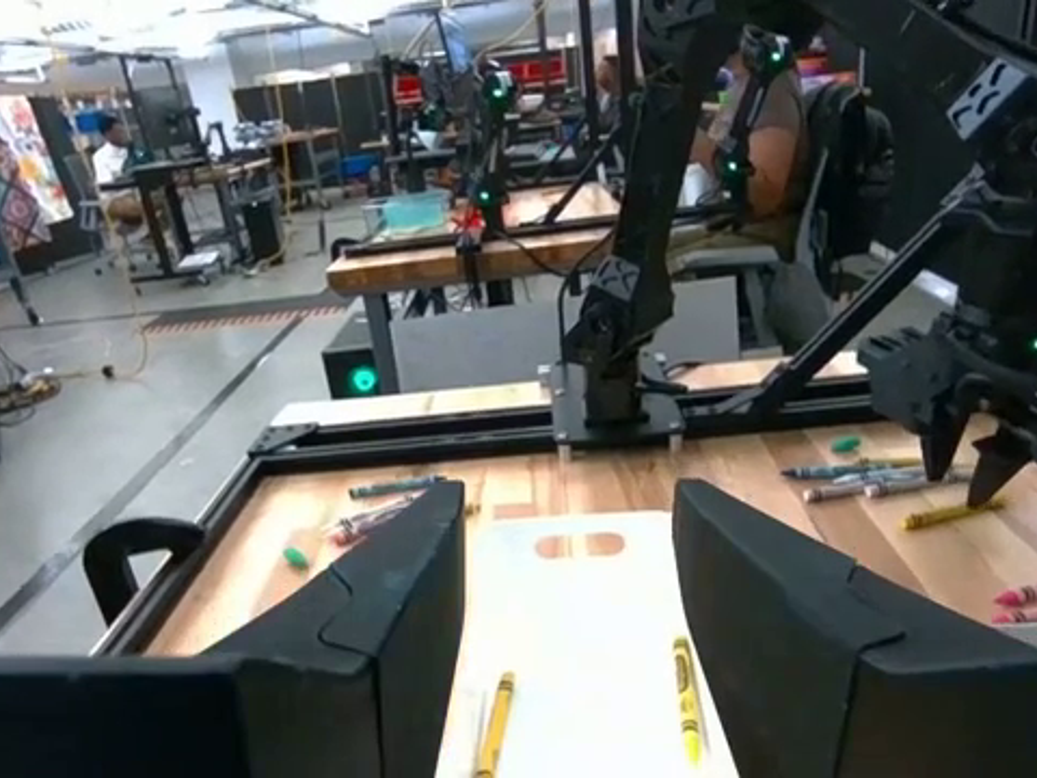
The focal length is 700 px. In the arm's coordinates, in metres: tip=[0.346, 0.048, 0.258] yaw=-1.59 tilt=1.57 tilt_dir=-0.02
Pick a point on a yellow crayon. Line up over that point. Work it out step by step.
Yellow crayon: pixel (688, 690)
Spot straight below the gripper: below the image
Offset right in the image ≈ 0.058 m
Offset up in the image ≈ 0.225 m
Image right, in the arm's axes = (cos(yaw), sin(yaw)) = (cos(-1.59), sin(-1.59)) = (-0.019, -1.000)
Image up, in the arm's axes = (-sin(yaw), cos(yaw)) = (1.000, -0.019)
Move = offset right · image right + offset up · image up = 0.058 · (-0.019, -1.000) + 0.225 · (1.000, -0.019) = (0.224, -0.062) m
New position = tip + move = (0.346, 0.048) + (0.224, -0.062) = (0.570, -0.014) m
Length of the move = √(0.224² + (-0.062)²) = 0.232 m
Lined up already (within 0.02 m)? 0.232 ≥ 0.02, so no
